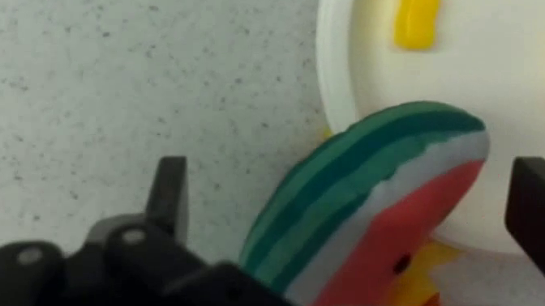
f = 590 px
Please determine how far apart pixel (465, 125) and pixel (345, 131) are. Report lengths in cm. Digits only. 4.5
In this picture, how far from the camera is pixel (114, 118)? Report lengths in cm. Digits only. 22.0
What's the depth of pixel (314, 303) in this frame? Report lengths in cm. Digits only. 19.1
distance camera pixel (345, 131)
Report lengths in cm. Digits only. 22.0
